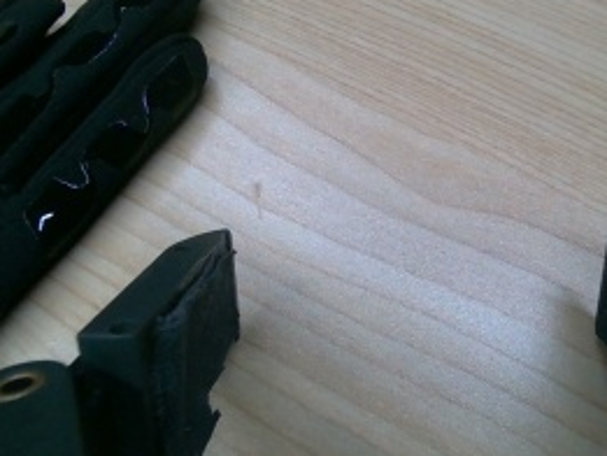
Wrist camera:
Question: How much distance lies between the surface at <480, 247> and the surface at <66, 329>, point to point? Answer in meters. Round it. Number only.
Answer: 0.09

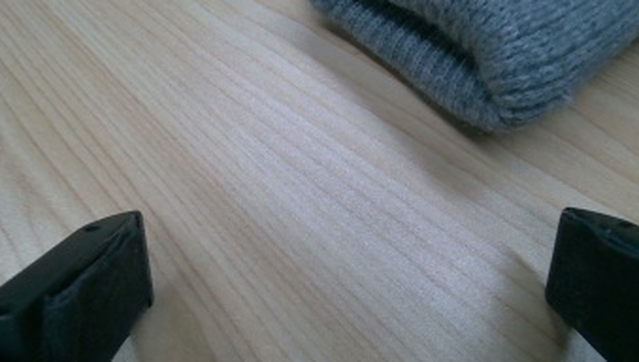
Question: How much distance lies between the surface at <327, 10> and the surface at <504, 351>, point to point? Answer in meters. Round it. Number only.
Answer: 0.10

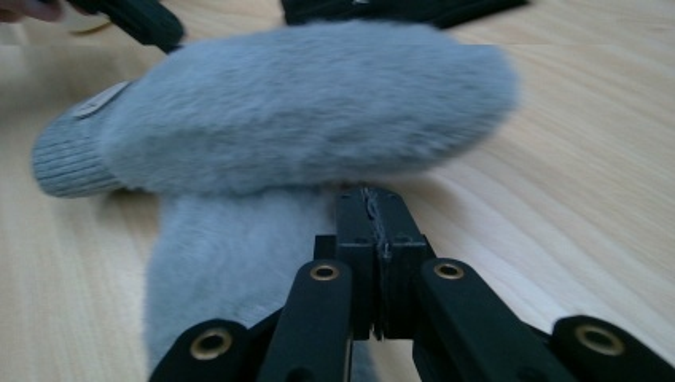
Question: How much distance lies between the surface at <470, 218> and the surface at <500, 284>, point to point? Answer in meters. Round it. Number only.
Answer: 0.03

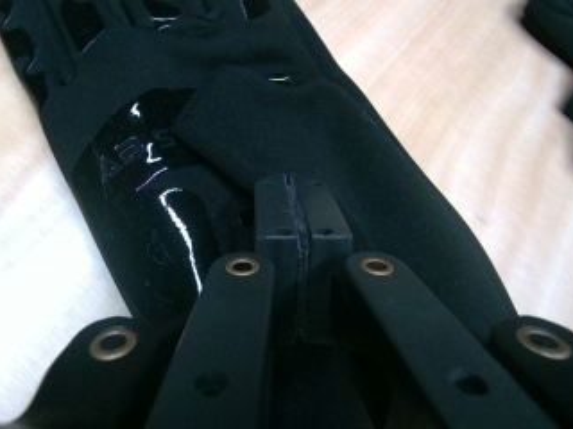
Question: How much distance lies between the surface at <554, 20> and the surface at <74, 306>, point to point? Answer in meters. Round it. Number only.
Answer: 0.21

